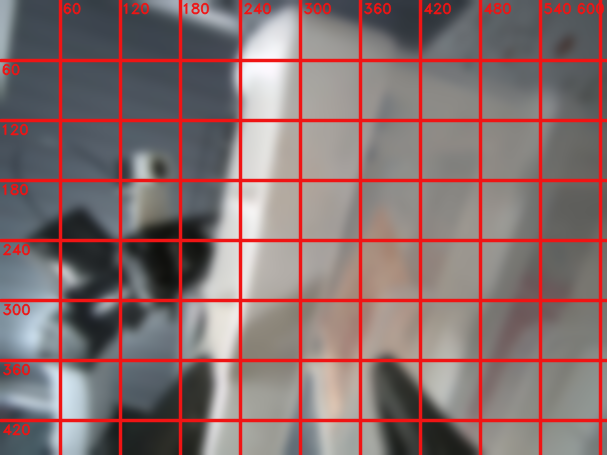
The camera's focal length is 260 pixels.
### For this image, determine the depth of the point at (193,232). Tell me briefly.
Roughly 26 centimeters.

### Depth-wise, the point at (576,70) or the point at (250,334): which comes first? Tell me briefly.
The point at (250,334), by the look of it.

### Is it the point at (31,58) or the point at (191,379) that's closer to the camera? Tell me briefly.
The closer one is the point at (191,379).

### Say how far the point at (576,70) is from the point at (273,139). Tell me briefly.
Around 30 centimeters, point to point.

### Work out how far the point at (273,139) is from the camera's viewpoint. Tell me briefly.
I'd say 8 centimeters.

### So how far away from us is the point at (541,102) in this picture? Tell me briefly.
It's 8 centimeters away.

